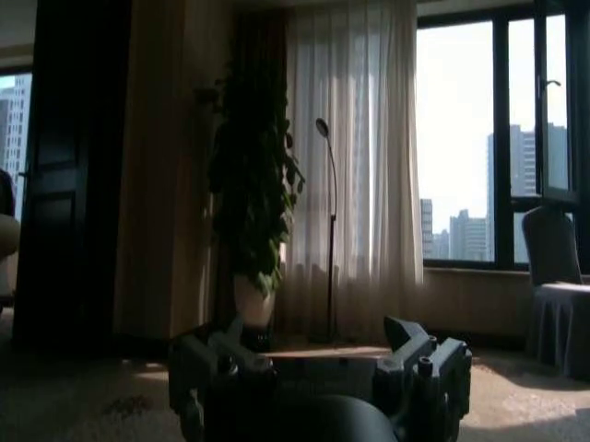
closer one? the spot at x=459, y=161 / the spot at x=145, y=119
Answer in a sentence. Out of the spot at x=459, y=161 and the spot at x=145, y=119, closest to the camera is the spot at x=145, y=119.
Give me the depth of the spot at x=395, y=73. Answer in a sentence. The spot at x=395, y=73 lies at roughly 2.68 meters from the camera.
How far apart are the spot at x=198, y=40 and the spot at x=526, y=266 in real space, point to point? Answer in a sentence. The spot at x=198, y=40 and the spot at x=526, y=266 sit about 3.05 meters from each other.
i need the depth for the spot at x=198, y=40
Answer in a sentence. The distance from the camera to the spot at x=198, y=40 comes out to 2.26 meters.
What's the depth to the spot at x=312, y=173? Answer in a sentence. The distance from the camera to the spot at x=312, y=173 comes out to 2.81 meters.
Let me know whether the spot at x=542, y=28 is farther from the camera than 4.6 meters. No
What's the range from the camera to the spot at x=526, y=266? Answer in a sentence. Relative to the camera, the spot at x=526, y=266 sits at a depth of 2.53 meters.
